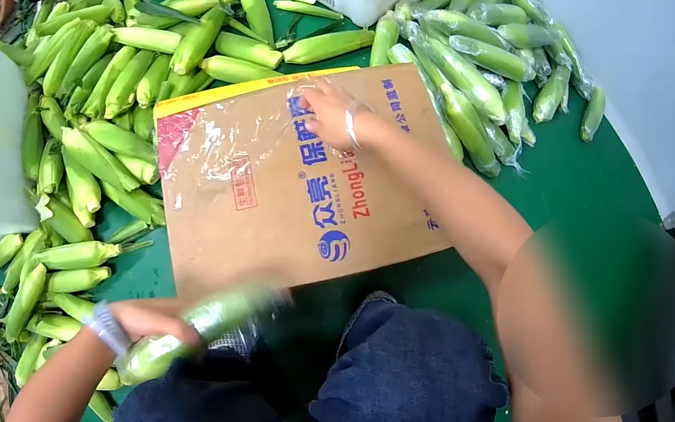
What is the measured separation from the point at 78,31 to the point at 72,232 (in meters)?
0.500

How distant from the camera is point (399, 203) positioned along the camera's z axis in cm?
45.9

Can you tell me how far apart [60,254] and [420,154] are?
2.254 ft

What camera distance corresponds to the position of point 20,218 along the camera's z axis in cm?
52.5

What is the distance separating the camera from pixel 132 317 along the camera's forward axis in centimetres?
29.6

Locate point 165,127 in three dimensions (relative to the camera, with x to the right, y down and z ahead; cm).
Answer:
(-26.0, -13.1, 45.6)

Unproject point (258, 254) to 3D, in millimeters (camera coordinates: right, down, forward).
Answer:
(-103, 58, 433)

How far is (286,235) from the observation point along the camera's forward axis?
44.0 cm

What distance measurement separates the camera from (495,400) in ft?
0.597

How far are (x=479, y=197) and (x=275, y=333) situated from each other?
45.3cm

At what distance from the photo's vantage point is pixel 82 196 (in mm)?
542

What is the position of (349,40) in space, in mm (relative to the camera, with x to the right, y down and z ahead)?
(42, -385, 699)

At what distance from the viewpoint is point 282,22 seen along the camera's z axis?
74.9cm

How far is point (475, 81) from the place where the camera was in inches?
22.76

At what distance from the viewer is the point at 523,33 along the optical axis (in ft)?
2.079

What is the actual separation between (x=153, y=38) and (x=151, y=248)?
504 mm

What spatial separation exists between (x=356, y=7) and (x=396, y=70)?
12.49 inches

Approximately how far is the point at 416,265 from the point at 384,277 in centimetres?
7.0
